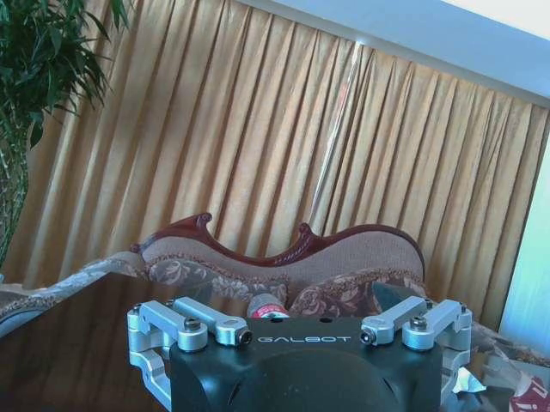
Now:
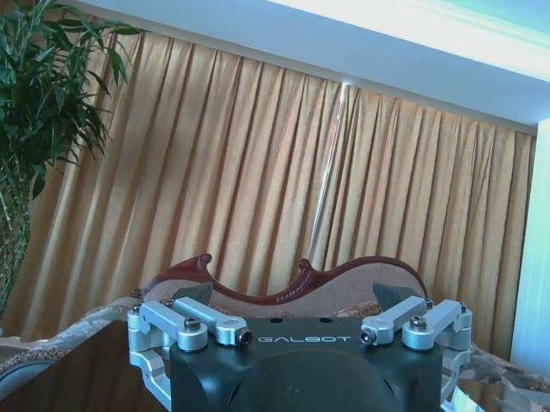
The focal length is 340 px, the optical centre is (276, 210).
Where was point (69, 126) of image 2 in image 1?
[66, 72]
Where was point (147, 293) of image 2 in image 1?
[146, 248]
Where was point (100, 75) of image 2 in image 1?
[100, 18]
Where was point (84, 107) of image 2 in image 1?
[83, 53]
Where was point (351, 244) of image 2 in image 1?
[353, 211]
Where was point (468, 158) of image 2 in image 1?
[480, 130]
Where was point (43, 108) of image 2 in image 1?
[39, 51]
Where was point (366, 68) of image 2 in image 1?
[383, 26]
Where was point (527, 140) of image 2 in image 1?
[543, 114]
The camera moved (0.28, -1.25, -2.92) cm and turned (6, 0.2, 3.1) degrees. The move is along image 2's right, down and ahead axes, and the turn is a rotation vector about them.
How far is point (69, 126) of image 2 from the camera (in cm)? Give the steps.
Match in image 1: (66, 72)
Lens distortion: small
With the camera's turn undone = (66, 72) rotated by (-6, -0.2, -3.1) degrees = (66, 123)
Parallax in x = 66 - 69 = -3 px, too small to triangulate
Depth by eye ≈ 169.0 cm
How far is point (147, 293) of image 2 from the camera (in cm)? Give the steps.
Match in image 1: (146, 248)
Lens distortion: small
With the camera's turn undone = (146, 248) rotated by (-6, -0.2, -3.1) degrees = (145, 292)
Parallax in x = 145 - 147 = -2 px, too small to triangulate
Depth by eye ≈ 178.9 cm
